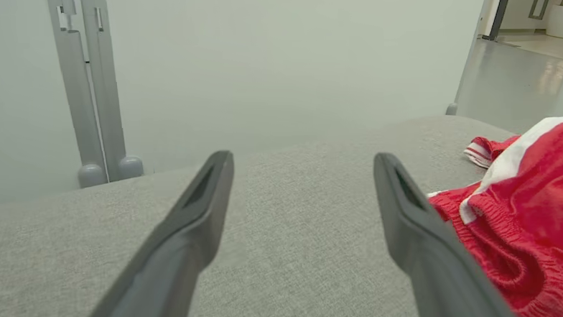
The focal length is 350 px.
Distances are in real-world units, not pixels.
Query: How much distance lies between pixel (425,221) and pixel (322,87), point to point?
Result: approx. 74.6 centimeters
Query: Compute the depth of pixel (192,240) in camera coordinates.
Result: approx. 7.7 centimeters
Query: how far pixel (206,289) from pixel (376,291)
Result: approx. 11.9 centimeters
